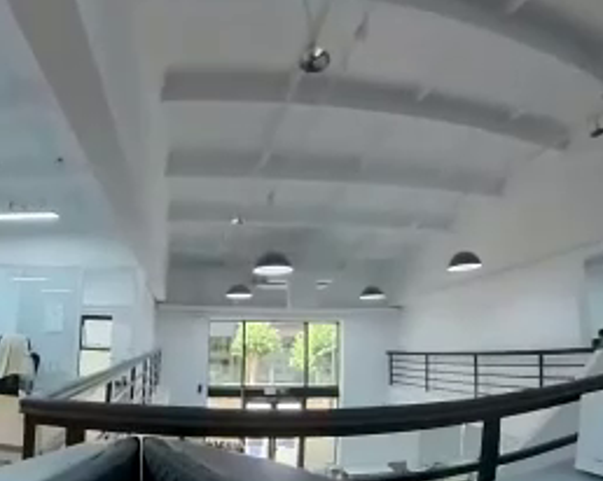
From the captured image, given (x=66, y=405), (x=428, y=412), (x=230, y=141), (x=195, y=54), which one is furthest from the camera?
(x=230, y=141)

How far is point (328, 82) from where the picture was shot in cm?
359.0

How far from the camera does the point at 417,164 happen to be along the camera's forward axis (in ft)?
17.415

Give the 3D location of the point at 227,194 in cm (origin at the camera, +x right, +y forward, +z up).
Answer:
(-107.5, 533.5, 70.1)

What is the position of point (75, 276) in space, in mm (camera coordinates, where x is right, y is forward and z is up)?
(-3421, 4667, -541)

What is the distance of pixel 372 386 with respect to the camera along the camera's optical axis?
21.621 ft

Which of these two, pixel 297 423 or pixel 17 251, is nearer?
pixel 297 423

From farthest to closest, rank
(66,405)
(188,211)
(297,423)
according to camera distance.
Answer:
(188,211) → (297,423) → (66,405)

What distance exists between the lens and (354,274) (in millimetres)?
7126

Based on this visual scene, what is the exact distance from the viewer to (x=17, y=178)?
12.584 feet

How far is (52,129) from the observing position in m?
3.231

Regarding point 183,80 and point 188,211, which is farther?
point 188,211

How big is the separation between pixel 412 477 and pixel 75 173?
4.920 meters

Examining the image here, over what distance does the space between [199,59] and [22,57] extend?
1610 millimetres

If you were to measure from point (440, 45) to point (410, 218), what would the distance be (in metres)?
3.674

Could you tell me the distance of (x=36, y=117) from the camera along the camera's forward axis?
116.83 inches

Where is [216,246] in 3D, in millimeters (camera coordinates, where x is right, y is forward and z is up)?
(-1502, 6317, -96)

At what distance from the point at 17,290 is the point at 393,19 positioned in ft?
19.304

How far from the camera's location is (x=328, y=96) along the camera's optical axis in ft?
12.032

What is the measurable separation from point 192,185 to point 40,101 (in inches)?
97.29

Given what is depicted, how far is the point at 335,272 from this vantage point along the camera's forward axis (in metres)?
7.139

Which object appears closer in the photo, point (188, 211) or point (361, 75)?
point (361, 75)

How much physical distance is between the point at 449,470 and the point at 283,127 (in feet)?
12.131
